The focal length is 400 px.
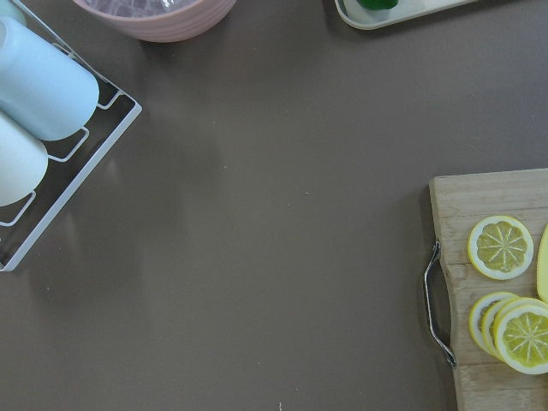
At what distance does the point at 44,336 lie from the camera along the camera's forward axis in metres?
0.406

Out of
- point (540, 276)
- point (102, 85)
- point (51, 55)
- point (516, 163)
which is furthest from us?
point (102, 85)

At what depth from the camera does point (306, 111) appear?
0.424m

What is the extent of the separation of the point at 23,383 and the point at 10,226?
162 millimetres

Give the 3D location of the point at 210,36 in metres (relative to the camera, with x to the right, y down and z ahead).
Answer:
(-0.072, -0.193, 0.448)

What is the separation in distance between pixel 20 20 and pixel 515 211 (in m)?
0.490

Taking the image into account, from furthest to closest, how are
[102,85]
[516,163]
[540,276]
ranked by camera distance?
[102,85], [516,163], [540,276]

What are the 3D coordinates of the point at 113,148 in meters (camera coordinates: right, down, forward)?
(-0.176, -0.064, 0.435)

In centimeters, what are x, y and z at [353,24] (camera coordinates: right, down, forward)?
(8.5, -19.7, 42.9)

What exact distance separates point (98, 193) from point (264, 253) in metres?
0.191

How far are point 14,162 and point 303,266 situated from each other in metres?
0.269

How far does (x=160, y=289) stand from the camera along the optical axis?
404 mm

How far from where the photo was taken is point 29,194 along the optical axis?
42.3 centimetres

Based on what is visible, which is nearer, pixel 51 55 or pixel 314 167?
pixel 51 55

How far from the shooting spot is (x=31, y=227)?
0.421 meters

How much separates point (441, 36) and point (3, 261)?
1.716ft

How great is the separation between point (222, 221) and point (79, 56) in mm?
236

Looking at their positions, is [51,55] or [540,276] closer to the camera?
[51,55]

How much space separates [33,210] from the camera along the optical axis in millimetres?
423

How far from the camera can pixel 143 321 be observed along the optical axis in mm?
400

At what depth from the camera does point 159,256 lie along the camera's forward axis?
410 mm

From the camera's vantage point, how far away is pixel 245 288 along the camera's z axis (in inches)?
15.64
